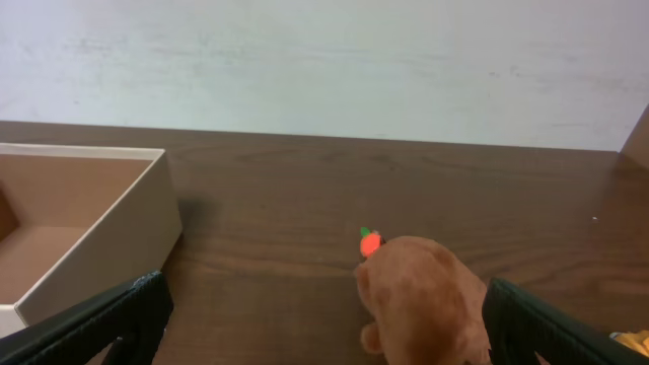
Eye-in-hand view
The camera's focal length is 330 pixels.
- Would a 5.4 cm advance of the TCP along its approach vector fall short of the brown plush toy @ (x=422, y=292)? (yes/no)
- yes
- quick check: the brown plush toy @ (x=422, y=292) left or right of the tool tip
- right
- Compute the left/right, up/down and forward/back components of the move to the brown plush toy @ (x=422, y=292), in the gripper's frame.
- right: 6.5 cm, then down: 8.3 cm, then forward: 9.2 cm
